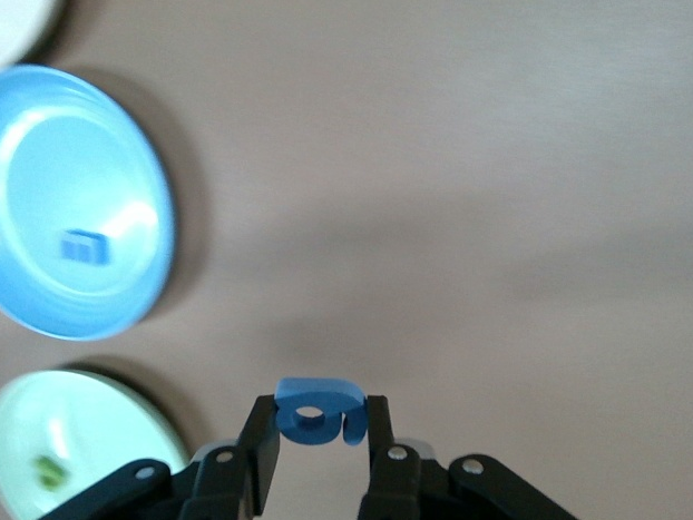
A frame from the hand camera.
> Estimate how far from the lens the spot at pixel (135, 257) is. In millimetres, please. Answer in JSON.
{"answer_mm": 319}
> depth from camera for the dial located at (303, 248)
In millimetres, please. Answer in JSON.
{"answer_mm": null}
> Is the blue plate located at (75, 203) nearer the camera than the spot at pixel (652, 402), or is it the reverse? Answer in JSON.
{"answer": "spot at pixel (652, 402)"}
